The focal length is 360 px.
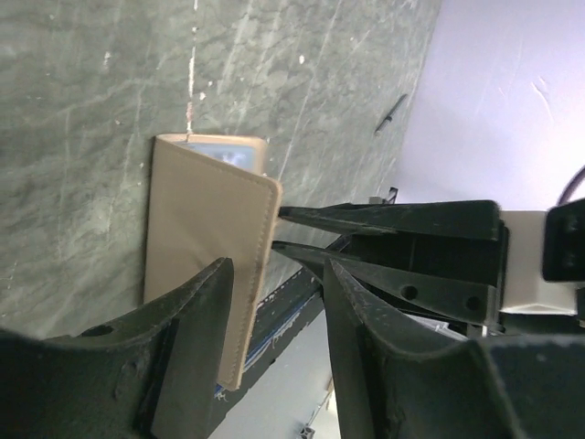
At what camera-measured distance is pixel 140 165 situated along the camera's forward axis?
0.575ft

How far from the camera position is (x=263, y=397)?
45.3cm

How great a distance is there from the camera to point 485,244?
20.2cm

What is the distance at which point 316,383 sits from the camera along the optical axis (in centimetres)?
72.3

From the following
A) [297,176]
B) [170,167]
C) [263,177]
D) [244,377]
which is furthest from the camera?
[244,377]

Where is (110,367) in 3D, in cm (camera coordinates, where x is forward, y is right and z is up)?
(5.2, -2.7, -2.1)

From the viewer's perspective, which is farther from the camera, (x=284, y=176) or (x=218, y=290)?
(x=284, y=176)

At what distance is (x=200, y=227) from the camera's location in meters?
0.17

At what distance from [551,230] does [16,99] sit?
9.73 inches

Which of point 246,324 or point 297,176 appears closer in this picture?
point 246,324

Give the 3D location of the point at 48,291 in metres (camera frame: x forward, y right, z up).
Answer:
(0.155, -0.106, -0.030)

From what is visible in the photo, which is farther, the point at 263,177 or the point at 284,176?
the point at 284,176

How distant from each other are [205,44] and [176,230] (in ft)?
0.32

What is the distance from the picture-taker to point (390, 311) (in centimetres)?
9.0

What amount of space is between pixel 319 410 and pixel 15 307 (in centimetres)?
83.9

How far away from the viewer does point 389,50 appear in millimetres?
456

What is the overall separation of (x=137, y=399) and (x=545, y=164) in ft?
2.58

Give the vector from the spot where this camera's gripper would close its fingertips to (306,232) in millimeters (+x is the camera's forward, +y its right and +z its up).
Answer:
(257, 16, 6)

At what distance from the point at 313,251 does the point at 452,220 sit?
8.0 cm

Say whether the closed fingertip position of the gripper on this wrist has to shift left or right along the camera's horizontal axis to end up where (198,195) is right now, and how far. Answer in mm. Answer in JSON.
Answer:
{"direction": "left", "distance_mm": 46}

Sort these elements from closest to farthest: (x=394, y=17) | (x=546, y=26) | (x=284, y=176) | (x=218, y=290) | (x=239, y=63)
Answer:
(x=218, y=290)
(x=239, y=63)
(x=284, y=176)
(x=394, y=17)
(x=546, y=26)

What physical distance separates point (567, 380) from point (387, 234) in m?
0.21

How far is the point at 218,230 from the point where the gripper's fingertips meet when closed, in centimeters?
4.4

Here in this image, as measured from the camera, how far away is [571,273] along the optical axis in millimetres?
174

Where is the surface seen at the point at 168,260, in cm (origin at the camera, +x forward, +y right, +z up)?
(18.9, -6.5, -2.0)

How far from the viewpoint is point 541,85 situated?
0.63 meters

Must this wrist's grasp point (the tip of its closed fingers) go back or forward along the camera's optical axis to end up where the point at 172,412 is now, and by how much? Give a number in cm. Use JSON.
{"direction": "back", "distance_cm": 7.1}
